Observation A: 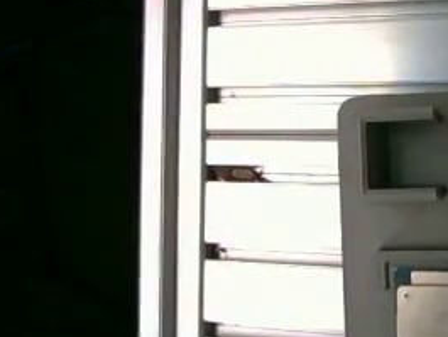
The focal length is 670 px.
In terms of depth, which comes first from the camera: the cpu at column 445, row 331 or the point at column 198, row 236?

The cpu at column 445, row 331 is nearer the lens.

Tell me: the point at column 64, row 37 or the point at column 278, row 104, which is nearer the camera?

The point at column 278, row 104, I think.

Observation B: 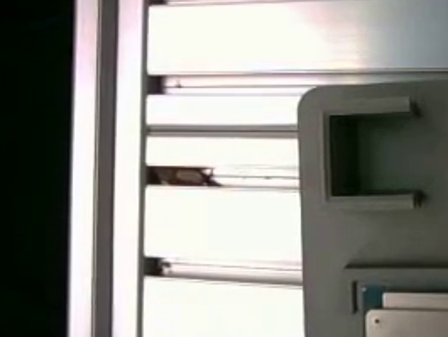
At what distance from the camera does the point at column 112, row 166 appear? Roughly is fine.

Estimated at 12 inches.

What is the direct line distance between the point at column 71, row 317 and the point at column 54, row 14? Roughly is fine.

My estimate is 42 inches.

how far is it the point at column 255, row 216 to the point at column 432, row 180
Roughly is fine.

roughly 3 inches

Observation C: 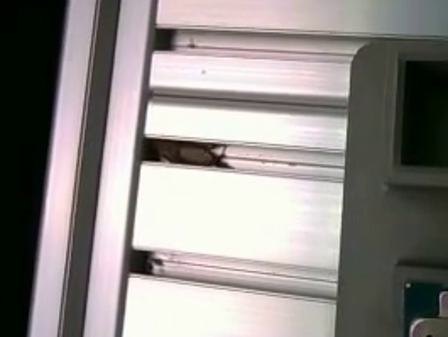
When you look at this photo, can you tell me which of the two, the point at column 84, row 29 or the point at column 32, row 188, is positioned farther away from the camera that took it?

The point at column 32, row 188 is further away.

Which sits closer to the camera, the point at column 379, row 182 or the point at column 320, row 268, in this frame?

It looks like the point at column 379, row 182 is nearer.

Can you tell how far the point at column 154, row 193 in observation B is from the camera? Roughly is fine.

Close to 12 inches.

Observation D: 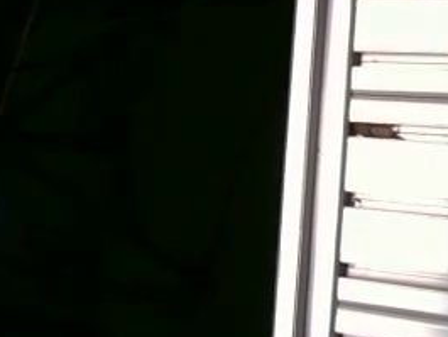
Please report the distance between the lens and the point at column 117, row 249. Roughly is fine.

That's 53 inches.

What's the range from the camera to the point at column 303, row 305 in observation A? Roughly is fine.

It's roughly 13 inches from the lens.

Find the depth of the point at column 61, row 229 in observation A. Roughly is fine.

The point at column 61, row 229 in observation A sits about 54 inches away.

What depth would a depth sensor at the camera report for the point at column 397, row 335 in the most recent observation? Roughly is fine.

Estimated at 11 inches.

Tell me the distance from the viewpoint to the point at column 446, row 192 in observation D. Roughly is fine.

Maybe 10 inches.

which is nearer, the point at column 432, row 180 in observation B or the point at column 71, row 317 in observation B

The point at column 432, row 180 in observation B is nearer the lens.

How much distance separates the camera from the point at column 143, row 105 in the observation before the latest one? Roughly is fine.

I'd say 8 inches.

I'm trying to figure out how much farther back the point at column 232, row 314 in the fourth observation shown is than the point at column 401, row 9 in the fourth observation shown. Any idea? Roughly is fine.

My estimate is 38 inches.

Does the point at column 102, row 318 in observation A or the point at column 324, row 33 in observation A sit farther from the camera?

That's the point at column 102, row 318 in observation A.

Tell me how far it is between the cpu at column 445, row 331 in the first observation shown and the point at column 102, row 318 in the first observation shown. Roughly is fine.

44 inches or so.

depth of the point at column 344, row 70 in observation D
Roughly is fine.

Approximately 11 inches.

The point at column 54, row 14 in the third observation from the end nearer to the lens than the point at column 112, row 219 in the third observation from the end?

no

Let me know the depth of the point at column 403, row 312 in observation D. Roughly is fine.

Around 11 inches.

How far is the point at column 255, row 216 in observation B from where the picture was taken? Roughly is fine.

I'd say 11 inches.

